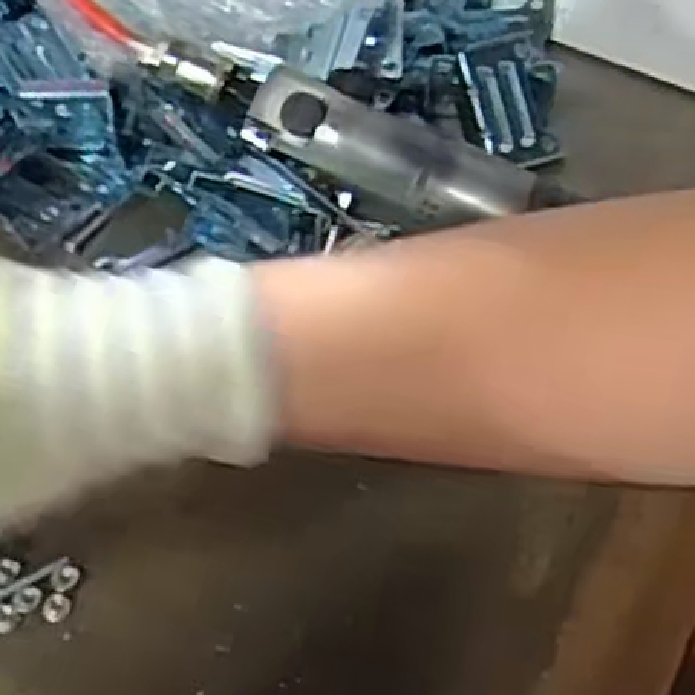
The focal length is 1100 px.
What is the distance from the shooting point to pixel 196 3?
458 mm

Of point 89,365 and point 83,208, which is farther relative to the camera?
point 83,208

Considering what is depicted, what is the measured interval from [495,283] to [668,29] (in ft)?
0.939

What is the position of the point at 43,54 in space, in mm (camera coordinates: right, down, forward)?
(-138, -133, 483)

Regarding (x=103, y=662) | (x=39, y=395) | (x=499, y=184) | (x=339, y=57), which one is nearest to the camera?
(x=39, y=395)

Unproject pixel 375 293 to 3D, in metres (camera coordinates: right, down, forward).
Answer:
(0.007, -0.014, 0.286)

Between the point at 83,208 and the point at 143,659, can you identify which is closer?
the point at 143,659

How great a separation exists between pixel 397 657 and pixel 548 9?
1.069 ft

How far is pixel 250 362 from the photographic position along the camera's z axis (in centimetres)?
26.9

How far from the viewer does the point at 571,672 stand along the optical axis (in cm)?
36.2

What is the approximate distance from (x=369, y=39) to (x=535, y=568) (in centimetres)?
24.6

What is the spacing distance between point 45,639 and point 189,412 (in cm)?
13.9

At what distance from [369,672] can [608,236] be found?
0.158 meters

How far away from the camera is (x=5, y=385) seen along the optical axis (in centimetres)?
24.1

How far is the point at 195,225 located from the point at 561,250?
20.1cm

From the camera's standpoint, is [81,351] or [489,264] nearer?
[81,351]

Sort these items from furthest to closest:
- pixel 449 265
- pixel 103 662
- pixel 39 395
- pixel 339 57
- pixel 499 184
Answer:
pixel 339 57, pixel 499 184, pixel 103 662, pixel 449 265, pixel 39 395

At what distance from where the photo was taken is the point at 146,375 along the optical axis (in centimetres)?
25.7

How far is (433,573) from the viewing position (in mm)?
377

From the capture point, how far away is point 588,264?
0.303 meters

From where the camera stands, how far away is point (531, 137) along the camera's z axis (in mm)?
505

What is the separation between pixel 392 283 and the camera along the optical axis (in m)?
0.288

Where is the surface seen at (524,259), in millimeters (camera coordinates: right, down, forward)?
(48, -24, 301)
